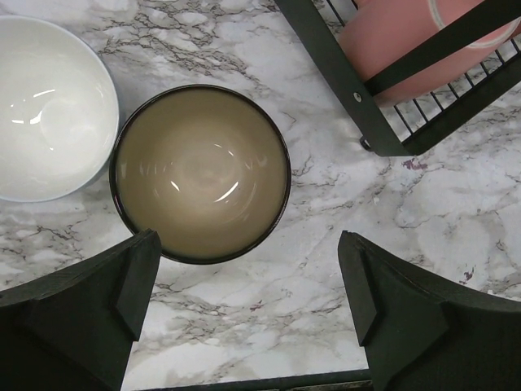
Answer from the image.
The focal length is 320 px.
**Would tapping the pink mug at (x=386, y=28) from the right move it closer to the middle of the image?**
yes

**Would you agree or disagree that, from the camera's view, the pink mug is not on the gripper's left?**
agree

